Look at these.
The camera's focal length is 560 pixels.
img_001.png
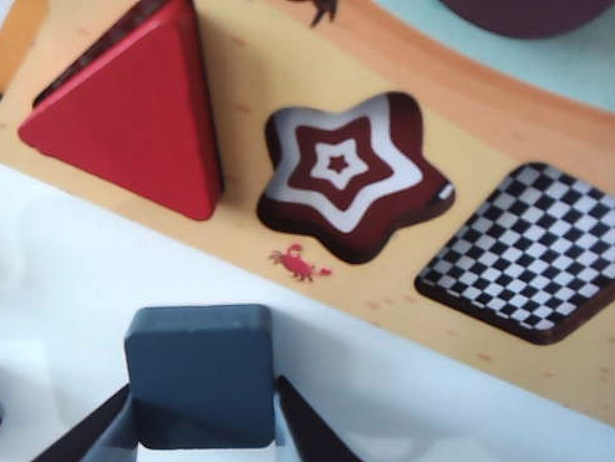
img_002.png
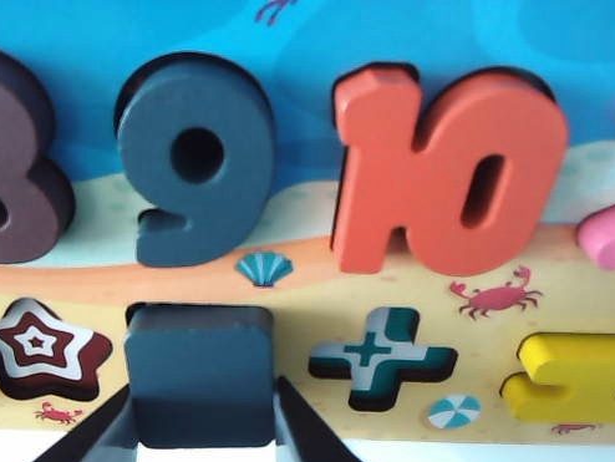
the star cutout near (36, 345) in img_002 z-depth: 5.5 in
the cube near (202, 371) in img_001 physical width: 1.2 in
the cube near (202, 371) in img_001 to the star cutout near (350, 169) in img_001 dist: 2.0 in
